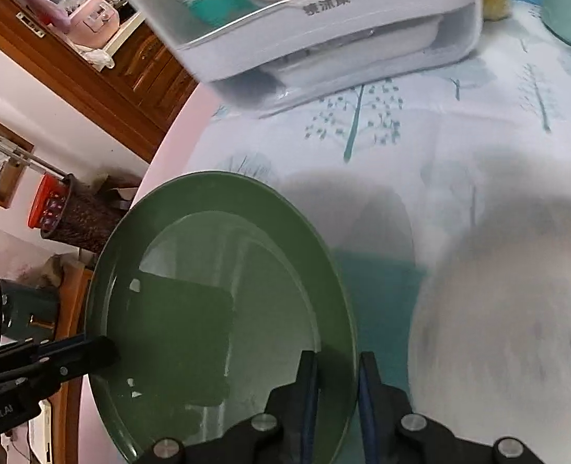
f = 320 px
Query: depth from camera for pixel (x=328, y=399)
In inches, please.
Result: 4.5 inches
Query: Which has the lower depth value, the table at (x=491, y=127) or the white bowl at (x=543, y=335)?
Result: the white bowl
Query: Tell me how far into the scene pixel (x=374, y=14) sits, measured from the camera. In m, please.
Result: 0.193 metres
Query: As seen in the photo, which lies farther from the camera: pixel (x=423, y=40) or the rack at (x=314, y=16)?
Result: pixel (x=423, y=40)
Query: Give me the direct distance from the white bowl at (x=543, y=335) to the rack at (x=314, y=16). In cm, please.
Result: 25.8 centimetres
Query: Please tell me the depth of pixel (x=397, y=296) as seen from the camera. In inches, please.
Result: 7.1 inches
